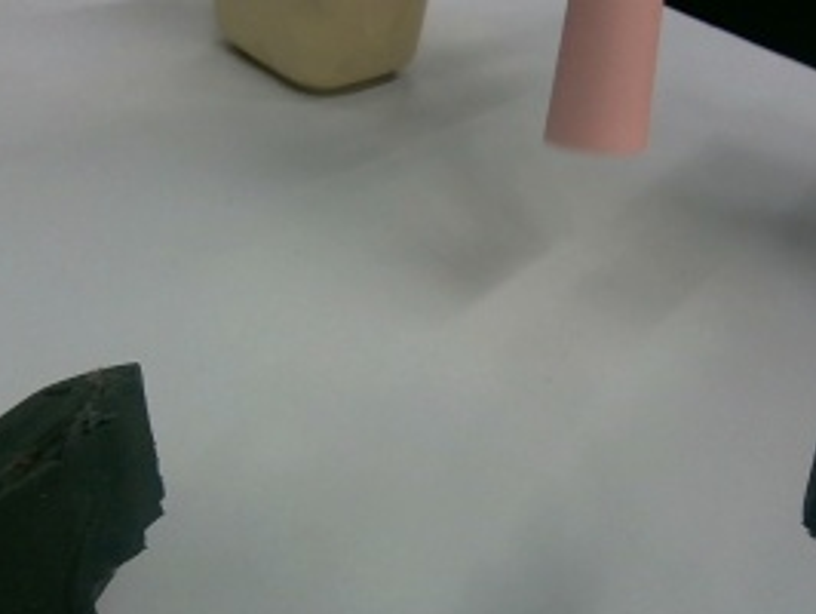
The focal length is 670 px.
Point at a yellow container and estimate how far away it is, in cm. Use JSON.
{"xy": [332, 44], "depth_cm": 29.2}
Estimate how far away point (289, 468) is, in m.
0.172
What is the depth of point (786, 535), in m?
0.191
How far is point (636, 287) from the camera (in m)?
0.260
